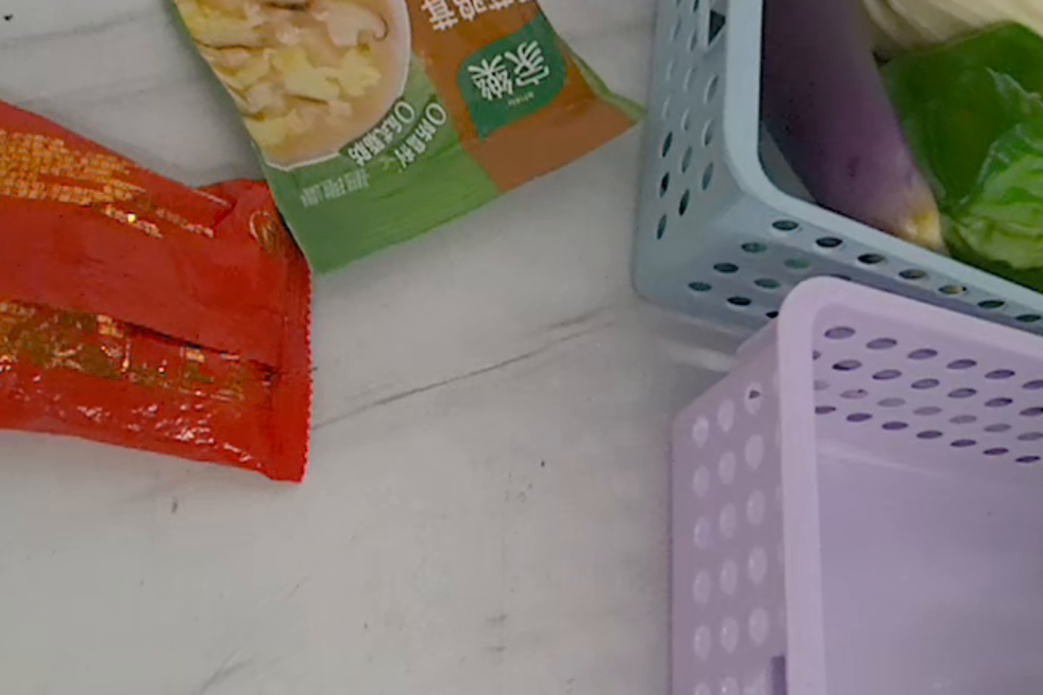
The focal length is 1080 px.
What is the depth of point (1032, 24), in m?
0.380
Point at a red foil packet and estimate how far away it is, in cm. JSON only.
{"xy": [109, 289], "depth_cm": 26.6}
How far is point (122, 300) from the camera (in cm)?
26.8
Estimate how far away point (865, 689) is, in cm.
35.0
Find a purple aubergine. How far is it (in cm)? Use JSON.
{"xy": [827, 109], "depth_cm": 34.5}
